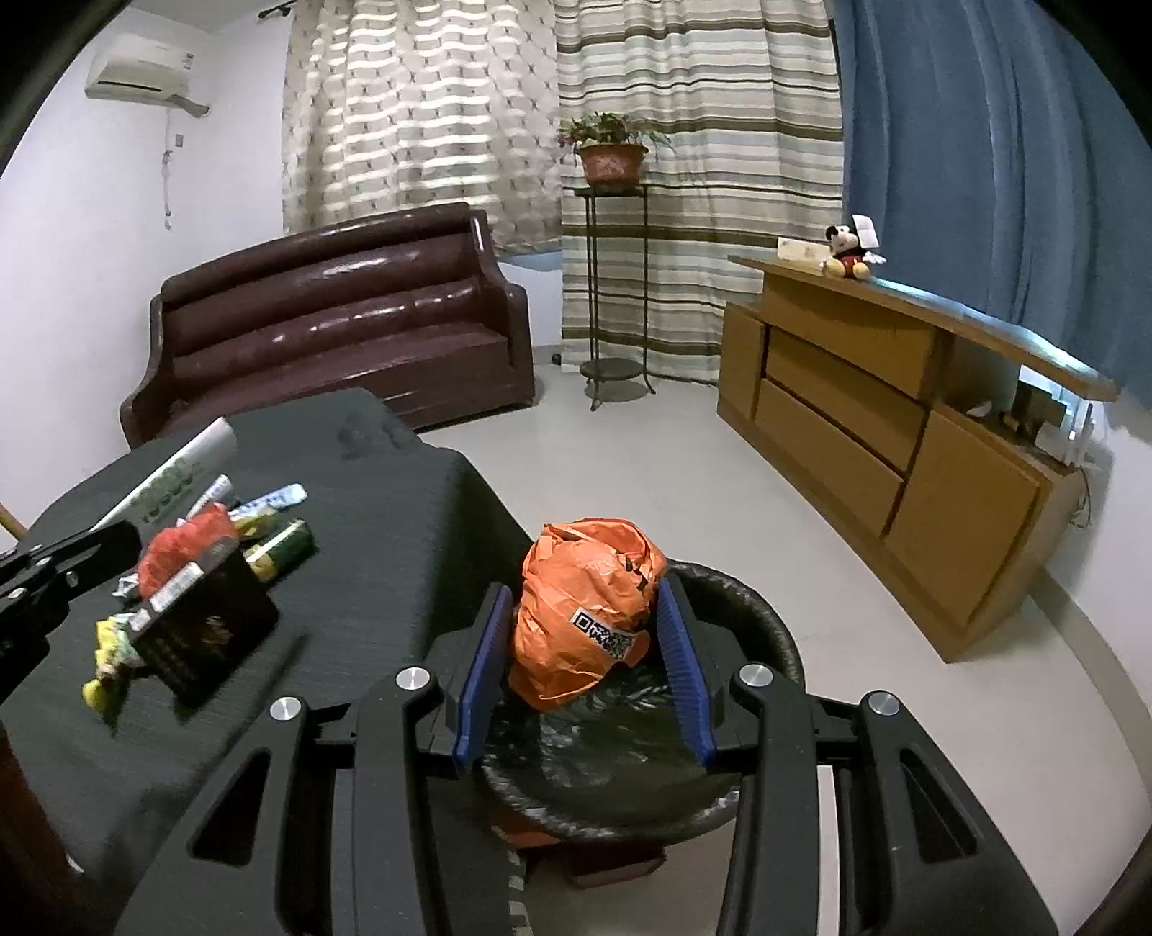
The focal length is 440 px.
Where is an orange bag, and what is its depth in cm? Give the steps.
Pixel: (590, 573)
Edges: (520, 606), (642, 624)
Size in the image = sqrt((642 - 520)^2 + (624 - 606)^2) = 123 px
Actual size: about 3.2 cm
Distance = focal length * actual size / size in the image = 440 * 3.2 / 123 = 11.4 cm
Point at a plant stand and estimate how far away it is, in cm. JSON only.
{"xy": [597, 369], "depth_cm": 185.7}
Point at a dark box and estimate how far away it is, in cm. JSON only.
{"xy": [222, 622], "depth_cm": 16.2}
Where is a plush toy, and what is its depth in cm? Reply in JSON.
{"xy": [854, 242], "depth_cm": 95.5}
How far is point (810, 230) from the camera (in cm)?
144.4
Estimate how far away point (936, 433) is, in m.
0.68
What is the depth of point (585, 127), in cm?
130.2
